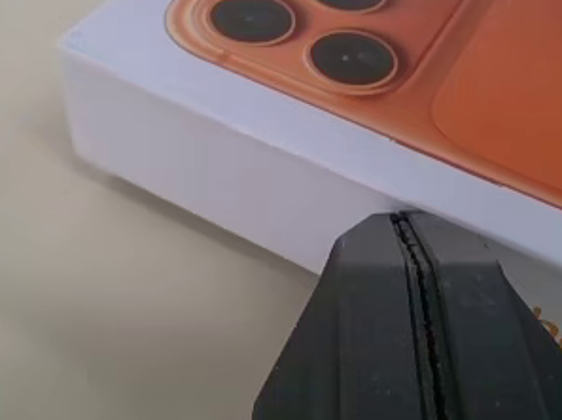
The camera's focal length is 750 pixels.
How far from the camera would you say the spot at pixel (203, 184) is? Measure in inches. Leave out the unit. 4.8
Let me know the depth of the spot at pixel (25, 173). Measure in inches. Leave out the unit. 5.6
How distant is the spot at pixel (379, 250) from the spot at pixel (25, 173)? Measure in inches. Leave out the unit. 3.2
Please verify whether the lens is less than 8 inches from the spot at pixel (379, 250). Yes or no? yes
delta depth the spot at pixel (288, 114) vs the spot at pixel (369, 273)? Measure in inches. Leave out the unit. 1.2
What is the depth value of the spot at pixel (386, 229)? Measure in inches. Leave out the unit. 3.7
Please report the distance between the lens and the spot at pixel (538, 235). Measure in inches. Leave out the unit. 3.8
